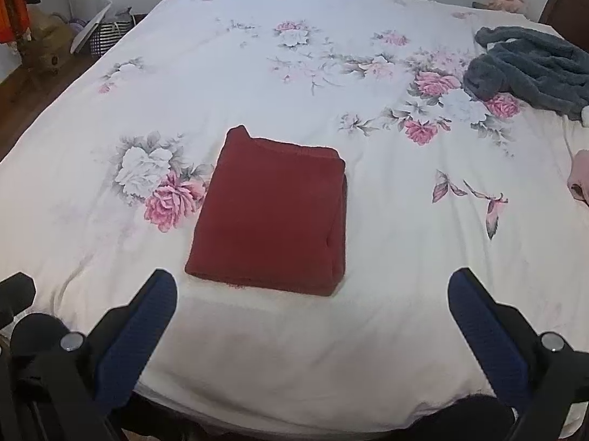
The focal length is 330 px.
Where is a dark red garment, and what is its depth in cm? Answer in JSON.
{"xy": [271, 219], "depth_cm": 52.5}
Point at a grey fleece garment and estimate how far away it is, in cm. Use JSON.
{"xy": [544, 68], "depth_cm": 84.0}
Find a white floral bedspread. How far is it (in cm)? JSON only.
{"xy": [393, 217], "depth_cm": 58.1}
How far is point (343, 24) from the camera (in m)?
1.19
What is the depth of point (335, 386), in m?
0.39
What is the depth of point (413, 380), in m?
0.40
